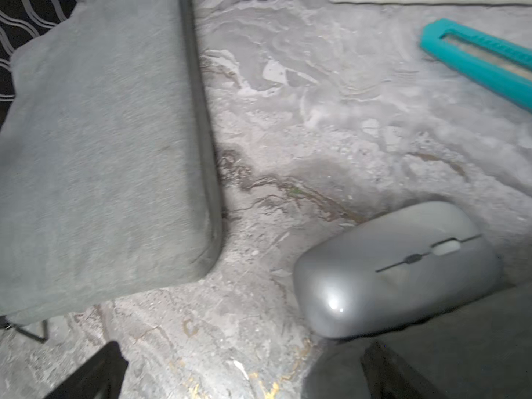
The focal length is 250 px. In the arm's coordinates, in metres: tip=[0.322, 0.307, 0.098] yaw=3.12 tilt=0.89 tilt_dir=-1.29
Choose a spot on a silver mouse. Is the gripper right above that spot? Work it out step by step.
Silver mouse: pixel (415, 262)
Going straight down, the gripper lands at: (295, 344)
Error right in the picture ≈ 0.074 m
Error up in the picture ≈ 0.043 m
Picture right, in the arm's axes = (cos(yaw), sin(yaw)) = (cos(3.12), sin(3.12)) = (-1.000, 0.022)
Picture up, in the arm's axes = (-sin(yaw), cos(yaw)) = (-0.022, -1.000)
Move = error right * picture right + error up * picture up = 0.074 * (-1.000, 0.022) + 0.043 * (-0.022, -1.000) = (-0.075, -0.041) m
New position = tip + move = (0.322, 0.307) + (-0.075, -0.041) = (0.247, 0.266) m
Length of the move = sqrt((-0.075)^2 + (-0.041)^2) = 0.085 m
Lined up (within 0.02 m)? 0.085 >= 0.02, so no
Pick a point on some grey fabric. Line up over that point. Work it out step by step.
Grey fabric: pixel (92, 218)
Going straight down, the gripper lands at: (295, 344)
Error right in the picture ≈ -0.174 m
Error up in the picture ≈ 0.094 m
Picture right, in the arm's axes = (cos(yaw), sin(yaw)) = (cos(3.12), sin(3.12)) = (-1.000, 0.022)
Picture up, in the arm's axes = (-sin(yaw), cos(yaw)) = (-0.022, -1.000)
Move = error right * picture right + error up * picture up = -0.174 * (-1.000, 0.022) + 0.094 * (-0.022, -1.000) = (0.172, -0.098) m
New position = tip + move = (0.322, 0.307) + (0.172, -0.098) = (0.494, 0.209) m
Length of the move = sqrt(0.172^2 + (-0.098)^2) = 0.198 m
Lined up already (within 0.02 m)? 0.198 >= 0.02, so no
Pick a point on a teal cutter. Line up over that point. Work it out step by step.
Teal cutter: pixel (503, 68)
Going straight down, the gripper lands at: (295, 344)
Error right in the picture ≈ 0.151 m
Error up in the picture ≈ 0.159 m
Picture right, in the arm's axes = (cos(yaw), sin(yaw)) = (cos(3.12), sin(3.12)) = (-1.000, 0.022)
Picture up, in the arm's axes = (-sin(yaw), cos(yaw)) = (-0.022, -1.000)
Move = error right * picture right + error up * picture up = 0.151 * (-1.000, 0.022) + 0.159 * (-0.022, -1.000) = (-0.154, -0.156) m
New position = tip + move = (0.322, 0.307) + (-0.154, -0.156) = (0.168, 0.151) m
Length of the move = sqrt((-0.154)^2 + (-0.156)^2) = 0.219 m
Lined up already (within 0.02 m)? 0.219 >= 0.02, so no
